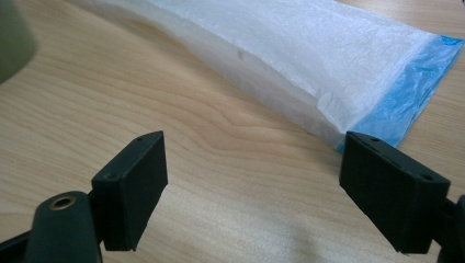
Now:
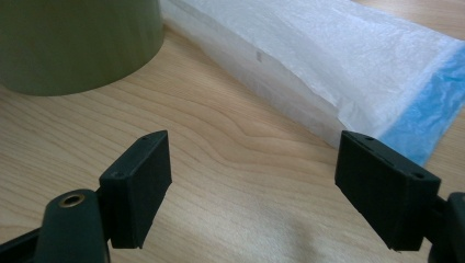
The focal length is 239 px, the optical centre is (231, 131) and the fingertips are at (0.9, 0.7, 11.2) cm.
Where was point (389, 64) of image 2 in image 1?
[367, 56]
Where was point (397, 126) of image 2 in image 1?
[374, 114]
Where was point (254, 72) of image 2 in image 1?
[238, 69]
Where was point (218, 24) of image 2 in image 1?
[200, 28]
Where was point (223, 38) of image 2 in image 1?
[205, 40]
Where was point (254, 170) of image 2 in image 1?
[241, 156]
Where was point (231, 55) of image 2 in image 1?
[214, 54]
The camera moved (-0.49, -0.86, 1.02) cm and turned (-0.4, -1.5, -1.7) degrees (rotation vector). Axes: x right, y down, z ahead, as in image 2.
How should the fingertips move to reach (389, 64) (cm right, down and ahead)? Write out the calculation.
Match in image 1: (367, 56)
Lens distortion: small, but the shift is too small to rely on once the turn is undone
Estimated depth ≈ 22.1 cm
Right of the camera = (x - centre x) × depth / focal length = (389 - 231) × 22.1 / 239 = 14.6 cm
Down from the camera = (y - centre y) × depth / focal length = (64 - 131) × 22.1 / 239 = -6.2 cm
From the fingertips = (right, down, depth) - fingertips = (14.6, -6.2, 22.1) - (0.9, 0.7, 11.2) = (13.7, -6.9, 10.9) cm
Between the fingers? no
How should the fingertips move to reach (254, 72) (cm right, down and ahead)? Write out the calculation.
Match in image 1: (238, 69)
Lens distortion: small
Corrected for the turn = (238, 69) rotated by (0.4, 1.5, 1.7) degrees = (246, 67)
Shift in x = 246 - 254 = -8 px, too small to triangulate
Estimated depth ≈ 21.3 cm
Right of the camera = (x - centre x) × depth / focal length = (254 - 231) × 21.3 / 239 = 2.0 cm
Down from the camera = (y - centre y) × depth / focal length = (72 - 131) × 21.3 / 239 = -5.3 cm
From the fingertips = (right, down, depth) - fingertips = (2.0, -5.3, 21.3) - (0.9, 0.7, 11.2) = (1.1, -6.0, 10.1) cm
Between the fingers? no
